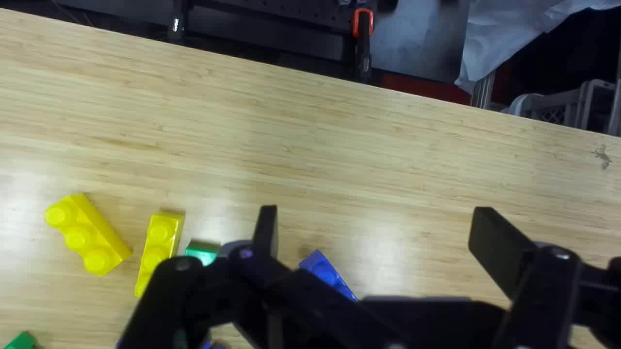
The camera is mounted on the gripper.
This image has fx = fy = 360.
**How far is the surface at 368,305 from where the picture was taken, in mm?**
The surface at 368,305 sits about 91 millimeters away.

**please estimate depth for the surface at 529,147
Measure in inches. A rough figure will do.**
Somewhere near 22 inches.

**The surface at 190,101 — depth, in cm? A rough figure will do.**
Somewhere near 44 centimeters.

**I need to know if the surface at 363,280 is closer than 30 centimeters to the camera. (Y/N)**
N.

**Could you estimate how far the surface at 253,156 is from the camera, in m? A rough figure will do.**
The surface at 253,156 sits about 0.46 meters away.

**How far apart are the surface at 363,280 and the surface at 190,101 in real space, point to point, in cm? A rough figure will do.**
They're about 33 centimeters apart.

